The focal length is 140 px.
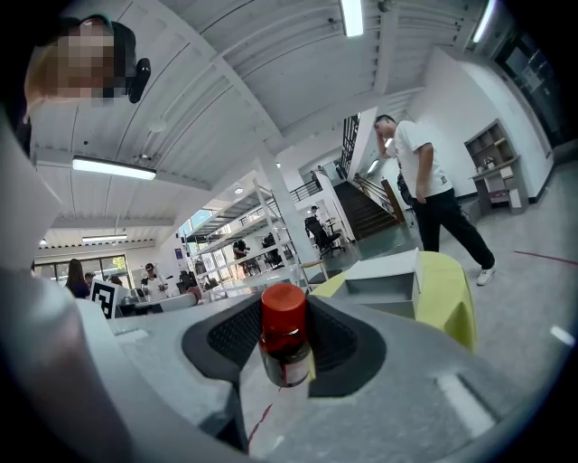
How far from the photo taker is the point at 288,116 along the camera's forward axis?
1.855m

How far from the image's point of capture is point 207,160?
82.57 inches

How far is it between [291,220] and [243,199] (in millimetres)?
799

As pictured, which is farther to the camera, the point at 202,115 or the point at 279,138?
the point at 279,138

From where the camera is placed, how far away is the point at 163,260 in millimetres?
3938

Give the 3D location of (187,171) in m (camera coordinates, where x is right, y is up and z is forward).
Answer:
(-1.847, 1.058, 2.090)

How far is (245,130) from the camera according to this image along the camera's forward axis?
6.075 ft

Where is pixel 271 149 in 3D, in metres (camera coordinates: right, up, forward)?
(-0.287, 1.432, 2.270)

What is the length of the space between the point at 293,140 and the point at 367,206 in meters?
3.142

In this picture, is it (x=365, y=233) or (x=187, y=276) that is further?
(x=187, y=276)

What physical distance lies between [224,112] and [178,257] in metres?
5.467

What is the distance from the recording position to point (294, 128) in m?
2.062

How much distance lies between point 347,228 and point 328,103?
2992 mm

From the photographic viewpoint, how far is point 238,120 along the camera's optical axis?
1.618m

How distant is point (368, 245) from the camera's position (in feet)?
8.352

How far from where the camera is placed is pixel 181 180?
213.5 centimetres

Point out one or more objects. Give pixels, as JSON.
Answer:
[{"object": "small red-capped bottle", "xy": [287, 350]}]

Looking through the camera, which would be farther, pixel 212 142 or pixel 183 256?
pixel 183 256
